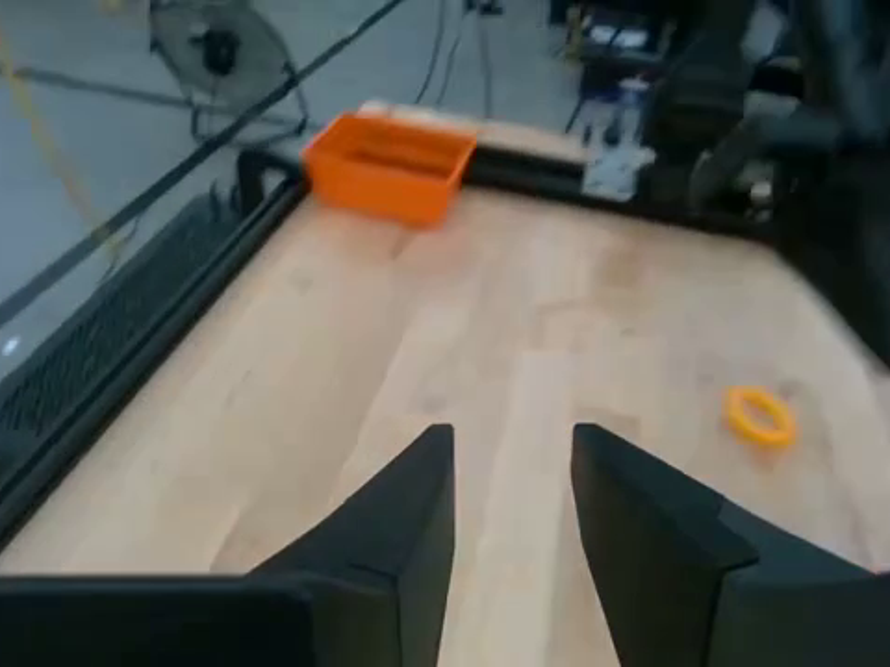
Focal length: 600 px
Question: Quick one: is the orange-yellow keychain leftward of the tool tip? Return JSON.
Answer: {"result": false}

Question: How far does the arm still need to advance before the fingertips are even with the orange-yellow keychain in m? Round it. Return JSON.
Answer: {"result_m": 0.32}

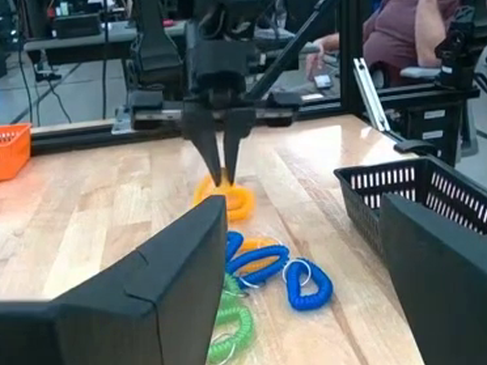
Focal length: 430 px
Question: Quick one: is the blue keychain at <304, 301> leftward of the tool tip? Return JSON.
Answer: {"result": false}

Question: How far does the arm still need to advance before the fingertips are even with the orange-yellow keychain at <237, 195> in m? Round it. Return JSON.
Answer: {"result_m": 0.34}

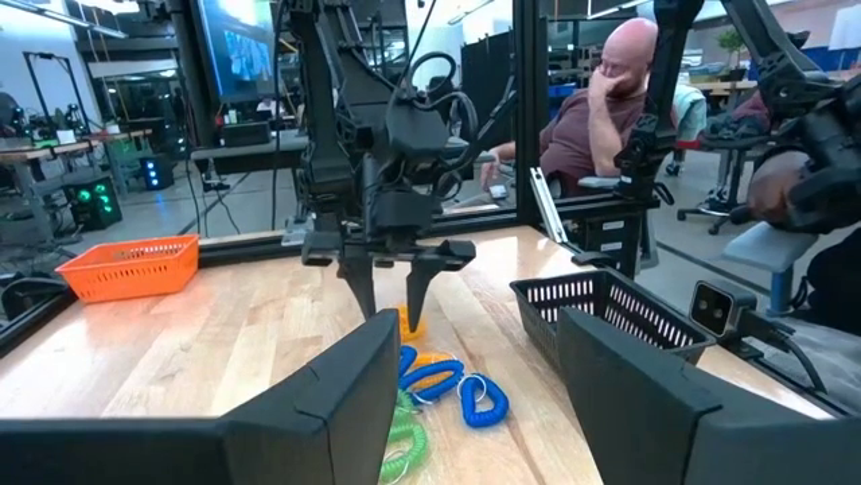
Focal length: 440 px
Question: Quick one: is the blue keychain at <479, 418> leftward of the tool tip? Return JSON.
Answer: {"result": false}

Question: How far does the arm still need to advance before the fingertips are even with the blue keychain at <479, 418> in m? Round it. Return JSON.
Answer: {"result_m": 0.17}

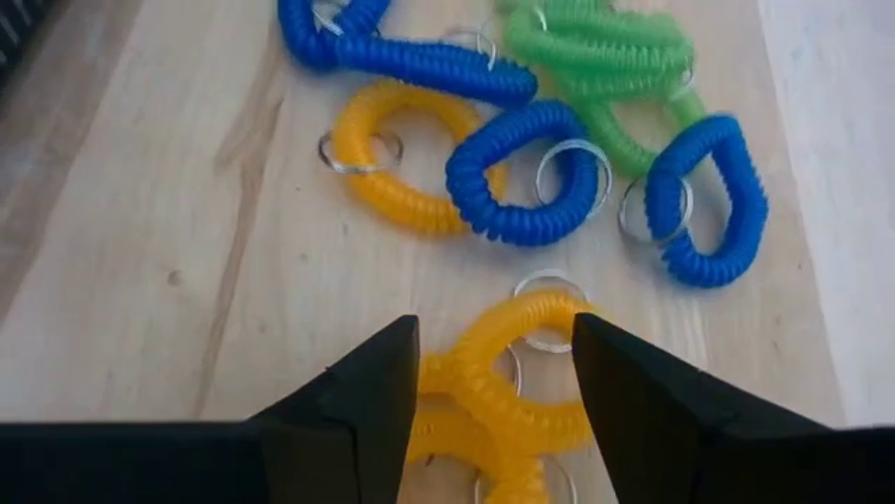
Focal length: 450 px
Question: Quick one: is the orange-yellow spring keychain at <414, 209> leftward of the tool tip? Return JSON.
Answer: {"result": true}

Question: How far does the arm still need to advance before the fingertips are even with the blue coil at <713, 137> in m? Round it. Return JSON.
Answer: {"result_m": 0.05}

